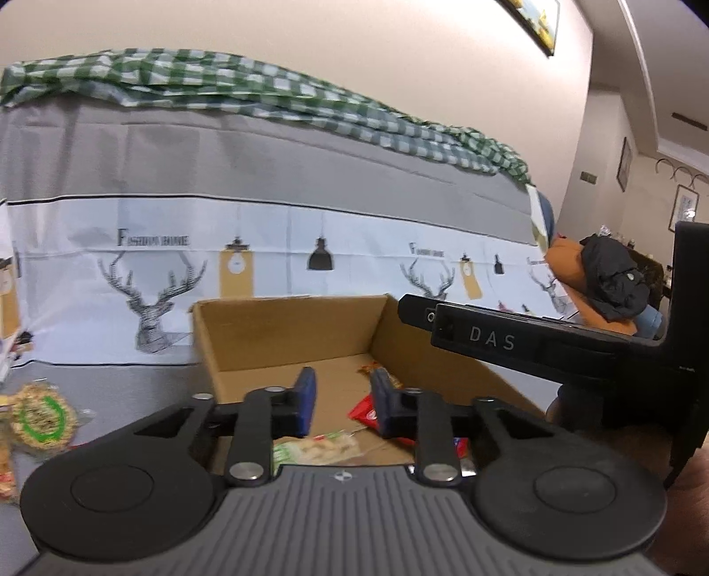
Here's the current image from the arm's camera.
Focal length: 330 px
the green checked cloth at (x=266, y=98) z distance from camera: 52 cm
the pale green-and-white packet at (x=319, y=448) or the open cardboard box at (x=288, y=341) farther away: the open cardboard box
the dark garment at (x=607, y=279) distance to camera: 97 cm
